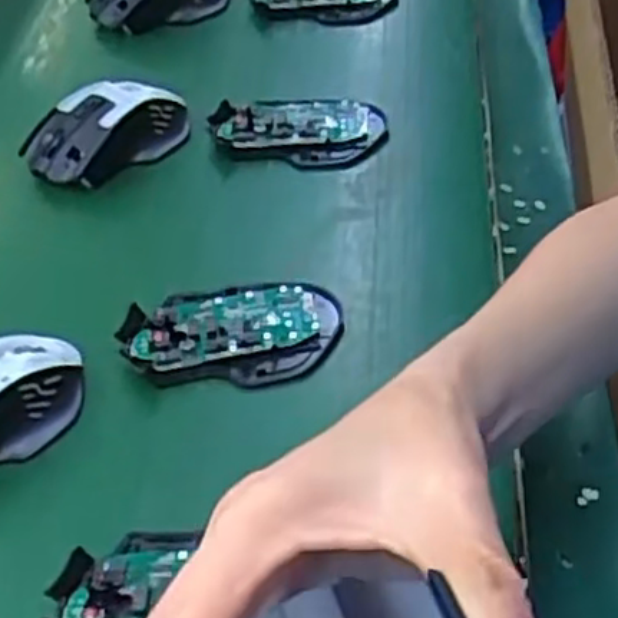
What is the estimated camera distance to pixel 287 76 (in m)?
0.807

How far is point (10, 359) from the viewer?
495 millimetres

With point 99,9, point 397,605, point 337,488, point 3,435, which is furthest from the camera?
point 99,9

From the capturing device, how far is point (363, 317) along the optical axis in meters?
0.528

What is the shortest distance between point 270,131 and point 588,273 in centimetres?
31.2

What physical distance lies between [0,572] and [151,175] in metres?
0.283

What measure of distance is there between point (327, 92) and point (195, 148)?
20.3 centimetres

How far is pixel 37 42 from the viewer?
2.574 feet

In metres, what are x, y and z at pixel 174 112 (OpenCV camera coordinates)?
(-0.090, -0.132, 0.667)

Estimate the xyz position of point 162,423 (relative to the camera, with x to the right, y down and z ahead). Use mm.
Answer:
(-74, 59, 501)

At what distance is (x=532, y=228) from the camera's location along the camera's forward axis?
0.565m

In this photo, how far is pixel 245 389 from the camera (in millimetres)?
505

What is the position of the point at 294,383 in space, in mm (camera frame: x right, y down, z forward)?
(-7, 39, 503)

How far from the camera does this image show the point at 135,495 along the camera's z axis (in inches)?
19.24

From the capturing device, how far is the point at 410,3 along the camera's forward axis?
0.760 m

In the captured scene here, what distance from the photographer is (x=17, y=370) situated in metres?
0.488

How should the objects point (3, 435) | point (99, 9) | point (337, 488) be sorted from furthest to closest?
point (99, 9), point (3, 435), point (337, 488)

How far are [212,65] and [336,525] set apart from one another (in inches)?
24.86

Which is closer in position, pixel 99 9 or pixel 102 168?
pixel 102 168

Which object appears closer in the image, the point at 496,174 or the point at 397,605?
the point at 397,605

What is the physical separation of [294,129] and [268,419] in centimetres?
22.5

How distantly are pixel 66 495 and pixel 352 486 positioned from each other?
287 millimetres

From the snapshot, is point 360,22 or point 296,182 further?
point 360,22
